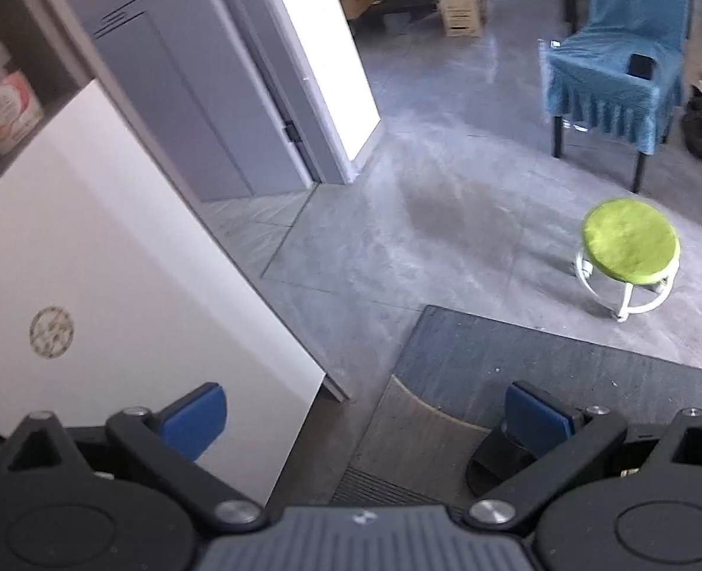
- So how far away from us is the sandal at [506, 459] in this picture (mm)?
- Depth: 902 mm.
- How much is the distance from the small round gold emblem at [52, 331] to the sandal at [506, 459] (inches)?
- The distance is about 36.5 in.
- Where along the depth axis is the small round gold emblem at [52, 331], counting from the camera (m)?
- 0.448 m, roughly.
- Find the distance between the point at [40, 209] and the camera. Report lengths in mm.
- That's 421 mm.
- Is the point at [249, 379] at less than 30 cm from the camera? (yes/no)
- No
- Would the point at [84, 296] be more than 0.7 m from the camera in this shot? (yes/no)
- No
